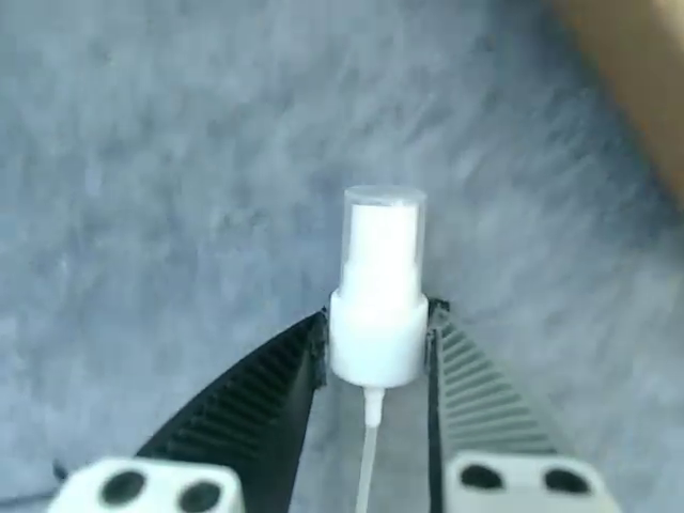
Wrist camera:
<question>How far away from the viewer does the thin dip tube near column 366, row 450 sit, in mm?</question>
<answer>134 mm.</answer>
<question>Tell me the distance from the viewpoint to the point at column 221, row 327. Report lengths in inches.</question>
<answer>5.0 in.</answer>
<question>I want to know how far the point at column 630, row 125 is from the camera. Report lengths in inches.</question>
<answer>3.9 in.</answer>
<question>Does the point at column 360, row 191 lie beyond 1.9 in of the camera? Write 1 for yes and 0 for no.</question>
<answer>1</answer>
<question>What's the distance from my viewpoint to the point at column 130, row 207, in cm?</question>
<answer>11.7 cm.</answer>
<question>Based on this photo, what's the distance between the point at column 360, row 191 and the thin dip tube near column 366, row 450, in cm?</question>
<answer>7.3 cm.</answer>
